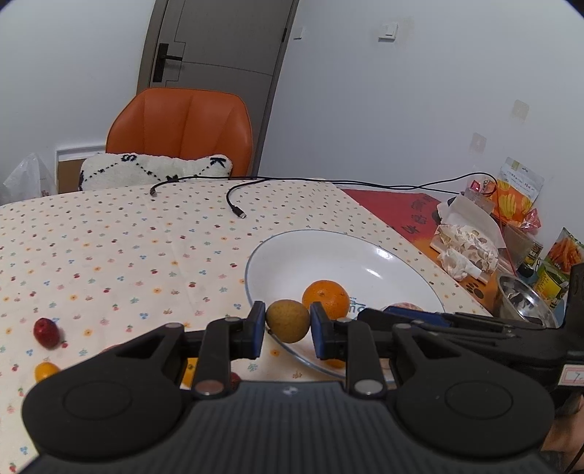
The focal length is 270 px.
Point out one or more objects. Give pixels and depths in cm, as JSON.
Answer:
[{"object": "plate", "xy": [383, 255], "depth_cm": 33.0}, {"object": "brownish round fruit", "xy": [287, 321], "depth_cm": 13.7}]

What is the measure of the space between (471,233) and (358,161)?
32.88 inches

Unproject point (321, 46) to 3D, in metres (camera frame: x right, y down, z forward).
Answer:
(0.172, -1.114, 1.226)

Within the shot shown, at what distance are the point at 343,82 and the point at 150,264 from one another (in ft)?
4.20

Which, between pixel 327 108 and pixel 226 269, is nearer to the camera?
pixel 226 269

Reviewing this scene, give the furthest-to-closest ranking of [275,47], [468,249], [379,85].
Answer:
[275,47]
[379,85]
[468,249]

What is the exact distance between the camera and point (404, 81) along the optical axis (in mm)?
890

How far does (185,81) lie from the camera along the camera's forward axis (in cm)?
130.8

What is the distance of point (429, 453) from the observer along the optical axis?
0.04m

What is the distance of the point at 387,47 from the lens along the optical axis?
0.90 meters

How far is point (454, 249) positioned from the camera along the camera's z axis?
0.40 metres

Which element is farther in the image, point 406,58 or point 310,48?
point 310,48

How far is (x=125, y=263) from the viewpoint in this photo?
25.8 centimetres

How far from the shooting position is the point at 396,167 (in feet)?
3.33

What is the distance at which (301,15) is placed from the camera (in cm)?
129.8

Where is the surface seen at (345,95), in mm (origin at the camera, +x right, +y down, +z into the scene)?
(267, -726, 1167)

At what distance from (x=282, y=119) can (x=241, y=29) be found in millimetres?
674

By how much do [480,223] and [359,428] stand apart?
0.50 m
